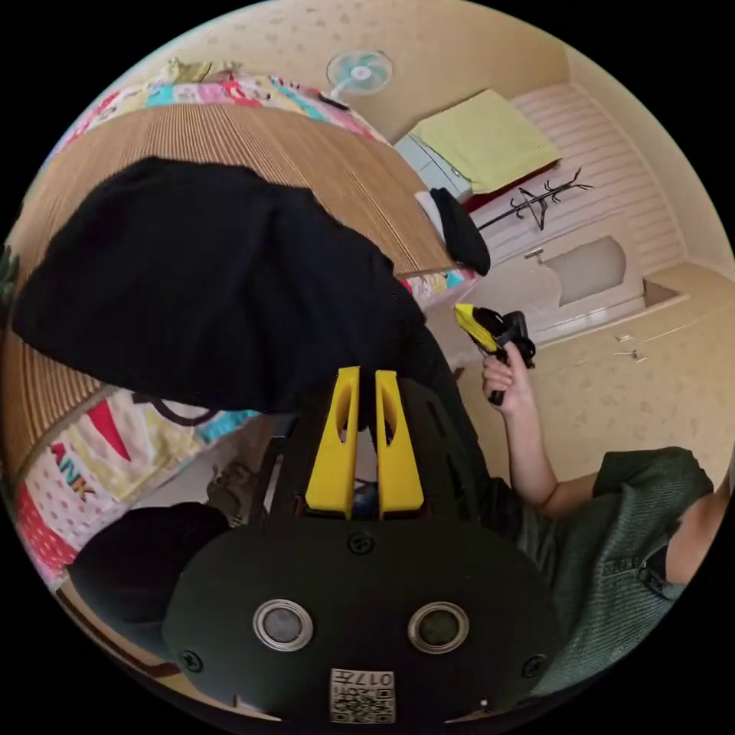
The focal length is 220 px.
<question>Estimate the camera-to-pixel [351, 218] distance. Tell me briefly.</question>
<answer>The depth is 20.9 inches.</answer>
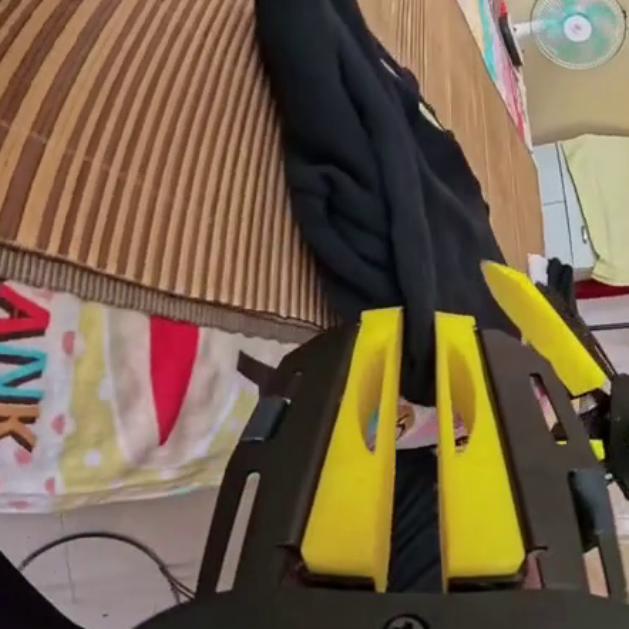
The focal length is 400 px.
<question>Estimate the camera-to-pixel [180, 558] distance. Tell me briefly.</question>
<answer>The depth is 44.8 inches.</answer>
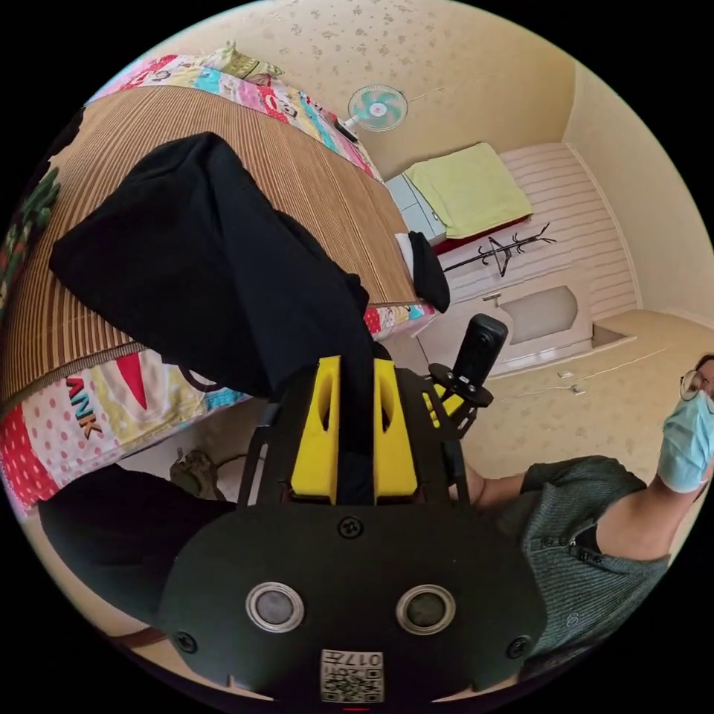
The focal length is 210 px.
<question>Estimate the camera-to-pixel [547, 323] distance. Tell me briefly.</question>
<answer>The depth is 87.0 inches.</answer>
